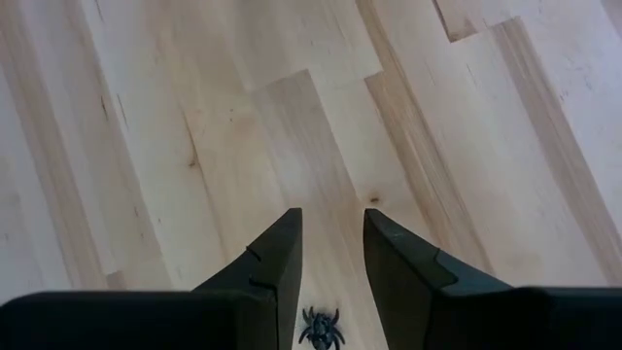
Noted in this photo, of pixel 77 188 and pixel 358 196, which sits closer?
pixel 358 196

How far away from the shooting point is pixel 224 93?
0.208 meters

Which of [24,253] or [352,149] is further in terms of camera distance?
[24,253]

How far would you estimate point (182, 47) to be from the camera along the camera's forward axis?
213 mm

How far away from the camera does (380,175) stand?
0.194 metres

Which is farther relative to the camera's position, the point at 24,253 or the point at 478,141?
the point at 24,253

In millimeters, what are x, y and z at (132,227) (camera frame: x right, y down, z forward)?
(-118, 36, 211)

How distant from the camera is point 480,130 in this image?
0.188 meters

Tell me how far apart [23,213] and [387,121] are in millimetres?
257

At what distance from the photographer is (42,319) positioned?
0.034 metres

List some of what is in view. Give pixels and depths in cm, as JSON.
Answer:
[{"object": "small black toy spider", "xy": [320, 328], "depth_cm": 19.2}]

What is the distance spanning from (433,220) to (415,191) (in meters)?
0.020

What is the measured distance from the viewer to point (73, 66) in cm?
22.2

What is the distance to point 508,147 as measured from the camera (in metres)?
0.186

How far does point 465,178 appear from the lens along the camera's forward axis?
188 millimetres

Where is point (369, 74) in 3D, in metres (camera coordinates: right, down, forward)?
(0.038, -0.062, 0.197)

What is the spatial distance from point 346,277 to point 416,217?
0.056 metres

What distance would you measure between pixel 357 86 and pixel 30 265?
0.254 m
